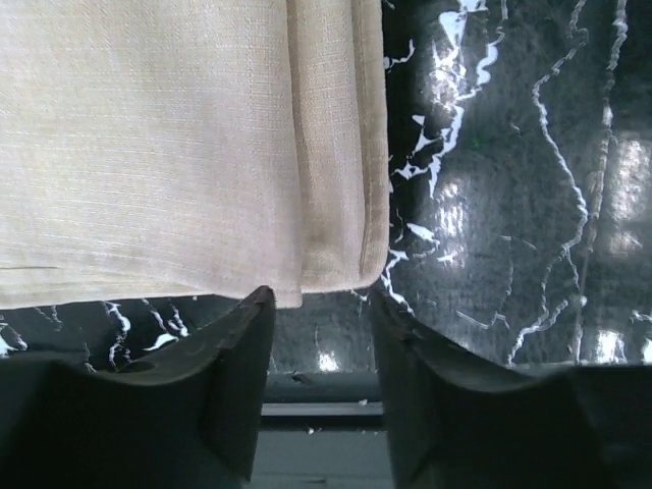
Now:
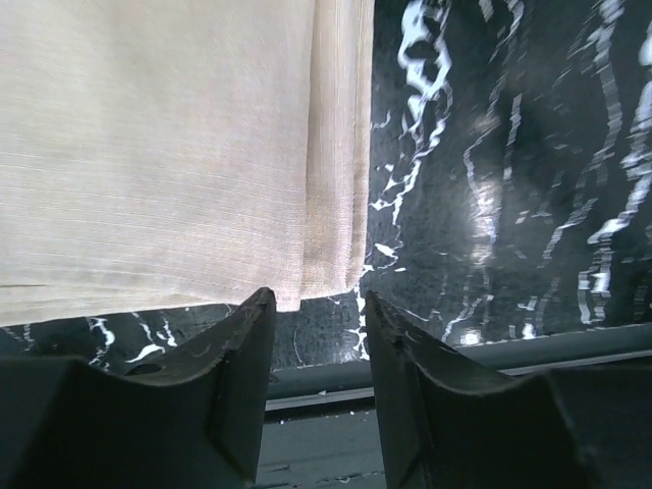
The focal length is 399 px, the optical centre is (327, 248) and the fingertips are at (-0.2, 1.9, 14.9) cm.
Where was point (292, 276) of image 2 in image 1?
[286, 264]
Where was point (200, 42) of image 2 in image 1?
out of view
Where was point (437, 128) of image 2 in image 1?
[486, 57]
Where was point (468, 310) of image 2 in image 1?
[548, 316]
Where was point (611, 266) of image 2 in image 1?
out of view
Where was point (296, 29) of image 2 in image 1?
out of view
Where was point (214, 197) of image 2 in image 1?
[194, 168]
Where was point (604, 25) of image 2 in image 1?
out of view
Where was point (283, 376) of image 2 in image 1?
[312, 379]
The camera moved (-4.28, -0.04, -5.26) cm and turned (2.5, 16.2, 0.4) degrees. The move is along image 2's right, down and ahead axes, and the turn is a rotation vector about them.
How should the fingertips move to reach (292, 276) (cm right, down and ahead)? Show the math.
Same point in image 1: (286, 264)
Lens distortion: small
Without the rotation = (286, 264) rotated by (-2.5, -16.2, -0.4) degrees = (165, 284)
Shift in x = 165 − 292 = -127 px
Pixels from centre = 165 − 327 = -162 px
Depth = (focal length × move right − pixels from centre × move ahead) ÷ shift = (399 × (-4.28) − (-162) × (-5.26)) ÷ (-127) = (-1707.72 − 852.12) ÷ (-127) = -2559.84 ÷ (-127) = 20.2 cm
Right of the camera = (x − centre x) × depth ÷ focal length = (292 − 327) × 20.2 ÷ 399 = -1.8 cm
Down from the camera = (y − centre y) × depth ÷ focal length = (276 − 248) × 20.2 ÷ 399 = 1.4 cm
Offset = (right, down, depth) − fingertips = (-1.8, 1.4, 20.2) − (-0.2, 1.9, 14.9) = (-1.6, -0.5, 5.3) cm
Between the fingers? no
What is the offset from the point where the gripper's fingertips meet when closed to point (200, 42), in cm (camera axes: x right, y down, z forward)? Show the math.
Same point in image 1: out of view, so can't triangulate
Estimated depth ≈ 17.8 cm
Right of the camera ≈ -5.8 cm
Down from the camera ≈ -9.3 cm
Offset = (right, down, depth) − fingertips = (-5.8, -9.3, 17.8) − (-0.2, 1.9, 14.9) = (-5.6, -11.2, 2.9) cm
Between the fingers? no
